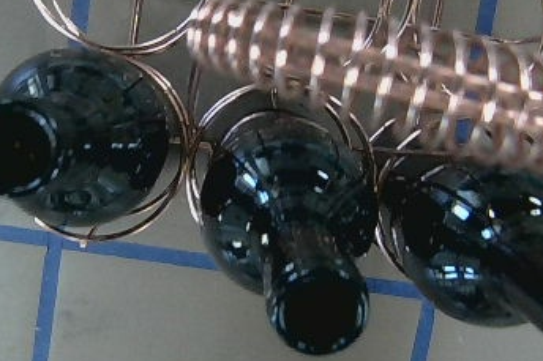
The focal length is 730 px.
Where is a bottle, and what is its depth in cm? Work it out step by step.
Location: (286, 194)
Endpoints: (237, 282), (364, 172)
Size in the image = √((364 − 237)² + (282 − 172)²) = 168 px
True size ≈ 6.5 cm
Depth = focal length × true size ÷ size in the image = 730 × 6.5 ÷ 168 = 28.2 cm
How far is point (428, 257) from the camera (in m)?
0.293
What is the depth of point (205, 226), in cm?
29.5
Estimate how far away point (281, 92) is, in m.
0.124
